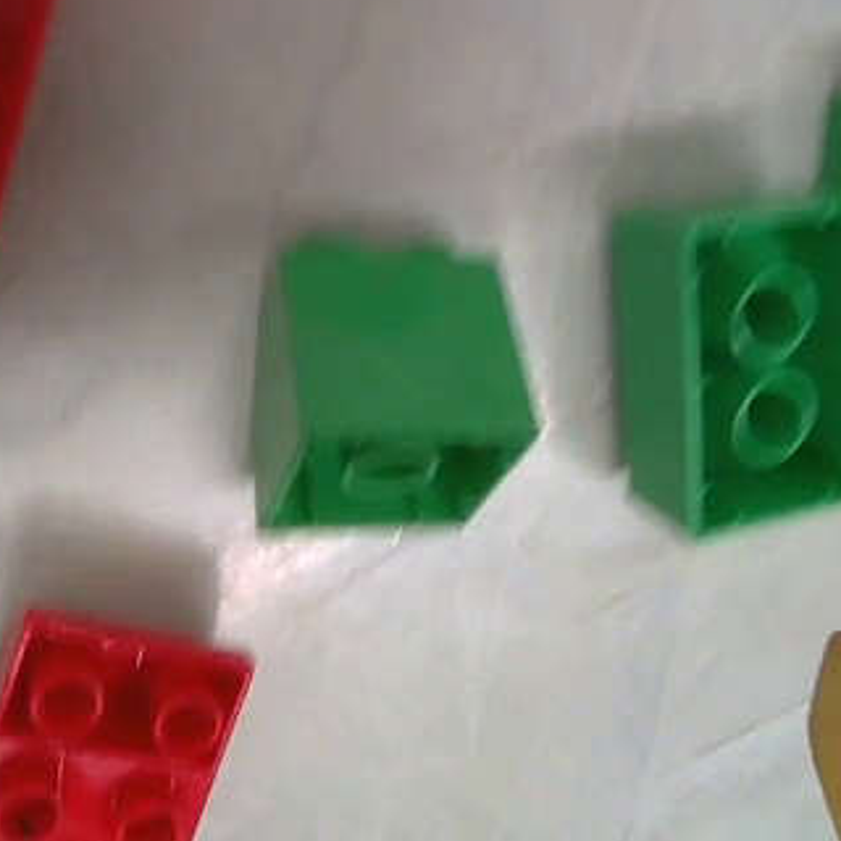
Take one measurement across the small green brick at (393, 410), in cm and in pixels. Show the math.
Real span: about 4.0 cm
Opposite edges: (389, 246), (397, 524)
Apparent span = sqrt((397 - 389)^2 + (524 - 246)^2) = 278 px
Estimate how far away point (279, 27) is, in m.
0.146
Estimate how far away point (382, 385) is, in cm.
13.1
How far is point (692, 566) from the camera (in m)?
0.183
